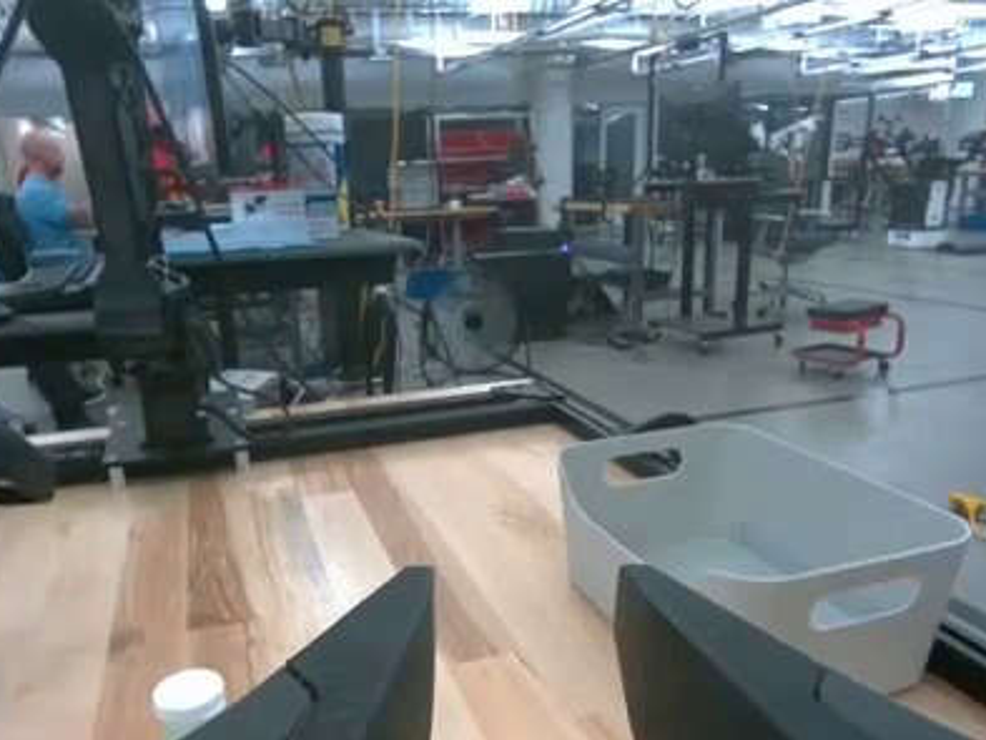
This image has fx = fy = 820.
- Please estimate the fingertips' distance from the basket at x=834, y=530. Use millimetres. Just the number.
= 413
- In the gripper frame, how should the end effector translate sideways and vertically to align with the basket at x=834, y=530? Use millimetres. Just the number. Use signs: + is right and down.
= [209, 147]
